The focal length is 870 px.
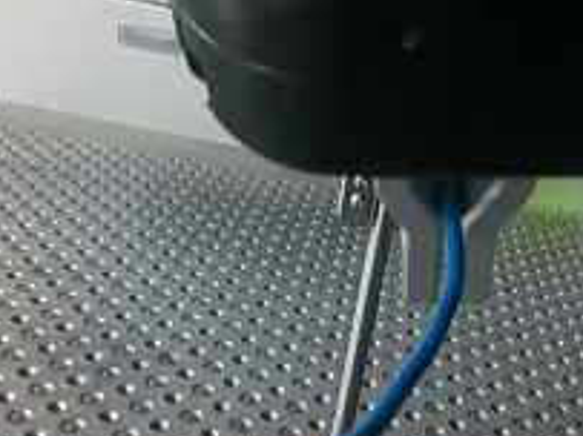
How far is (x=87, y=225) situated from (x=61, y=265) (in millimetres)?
59

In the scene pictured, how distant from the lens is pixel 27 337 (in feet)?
1.300

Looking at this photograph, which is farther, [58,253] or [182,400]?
[58,253]

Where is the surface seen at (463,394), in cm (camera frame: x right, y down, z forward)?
(8.0, 8.2, 39.7)

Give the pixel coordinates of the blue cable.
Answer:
(403, 380)

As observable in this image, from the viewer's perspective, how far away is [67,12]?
1.153 metres

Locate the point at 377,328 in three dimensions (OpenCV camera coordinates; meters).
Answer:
(0.045, 0.058, 0.452)

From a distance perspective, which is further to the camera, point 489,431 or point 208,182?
point 208,182

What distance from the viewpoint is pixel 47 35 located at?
3.824ft

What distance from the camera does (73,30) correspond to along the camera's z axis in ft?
3.801

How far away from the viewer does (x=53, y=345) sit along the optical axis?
0.389 metres

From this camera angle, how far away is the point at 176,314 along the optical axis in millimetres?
430

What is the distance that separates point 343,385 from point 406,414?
0.236ft

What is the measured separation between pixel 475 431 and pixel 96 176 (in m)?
0.330

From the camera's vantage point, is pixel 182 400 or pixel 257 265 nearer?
pixel 182 400

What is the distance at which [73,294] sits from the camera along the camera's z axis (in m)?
0.436

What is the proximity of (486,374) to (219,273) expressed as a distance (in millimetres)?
155

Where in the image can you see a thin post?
(360,325)

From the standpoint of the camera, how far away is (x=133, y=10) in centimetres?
114.2
